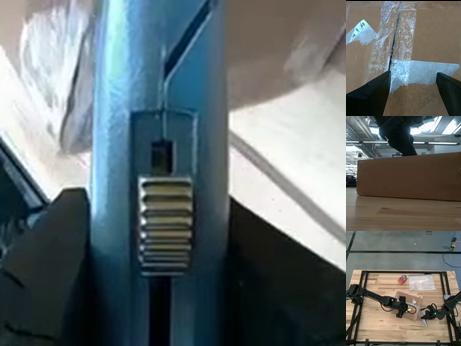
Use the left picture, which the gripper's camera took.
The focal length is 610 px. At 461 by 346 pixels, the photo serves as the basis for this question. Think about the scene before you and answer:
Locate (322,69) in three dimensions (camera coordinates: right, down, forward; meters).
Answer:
(0.046, -0.033, 0.197)

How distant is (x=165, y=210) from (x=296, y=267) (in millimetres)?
17

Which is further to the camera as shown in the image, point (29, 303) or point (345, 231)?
point (345, 231)

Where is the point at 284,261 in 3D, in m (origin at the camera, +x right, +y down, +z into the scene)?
(0.013, 0.011, 0.080)

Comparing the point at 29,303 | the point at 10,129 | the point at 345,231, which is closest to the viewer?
the point at 29,303

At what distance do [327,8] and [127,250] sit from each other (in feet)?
0.390

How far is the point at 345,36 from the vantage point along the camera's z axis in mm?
187

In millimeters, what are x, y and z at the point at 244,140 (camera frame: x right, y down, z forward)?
(26, -12, 236)

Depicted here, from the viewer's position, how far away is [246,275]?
0.259ft

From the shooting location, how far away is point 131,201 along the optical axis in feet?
0.257

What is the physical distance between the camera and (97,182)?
80 millimetres

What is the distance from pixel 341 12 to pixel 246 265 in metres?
0.119

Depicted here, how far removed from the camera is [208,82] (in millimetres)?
78

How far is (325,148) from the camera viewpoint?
0.673ft

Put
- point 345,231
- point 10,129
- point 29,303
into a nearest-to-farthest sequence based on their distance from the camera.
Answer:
point 29,303, point 345,231, point 10,129

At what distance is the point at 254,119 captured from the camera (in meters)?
0.228

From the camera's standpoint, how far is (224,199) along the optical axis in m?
0.081

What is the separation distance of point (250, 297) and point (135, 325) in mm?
15

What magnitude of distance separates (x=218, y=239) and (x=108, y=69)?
0.026 meters

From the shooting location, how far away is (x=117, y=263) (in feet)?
0.260

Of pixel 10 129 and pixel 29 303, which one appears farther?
pixel 10 129
